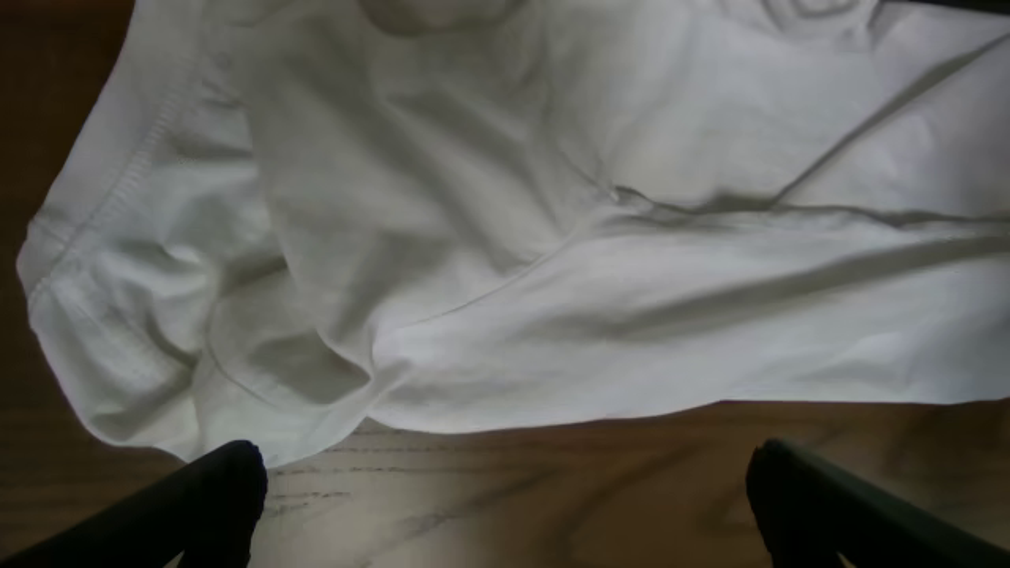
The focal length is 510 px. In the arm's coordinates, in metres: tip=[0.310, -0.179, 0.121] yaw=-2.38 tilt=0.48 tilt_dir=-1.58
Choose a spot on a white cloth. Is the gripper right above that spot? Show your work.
White cloth: pixel (521, 213)
Spot straight below the gripper: (406, 335)
Error right in the picture ≈ 0.053 m
Error up in the picture ≈ 0.049 m
Picture right, in the arm's axes = (cos(yaw), sin(yaw)) = (cos(-2.38), sin(-2.38)) = (-0.724, -0.690)
Picture up, in the arm's axes = (-sin(yaw), cos(yaw)) = (0.690, -0.724)
Move = error right · picture right + error up · picture up = 0.053 · (-0.724, -0.690) + 0.049 · (0.690, -0.724) = (-0.005, -0.072) m
Target = tip + move = (0.310, -0.179) + (-0.005, -0.072) = (0.305, -0.251) m
Length of the move = √((-0.005)² + (-0.072)²) = 0.072 m
Lined up (within 0.02 m)? 0.072 ≥ 0.02, so no
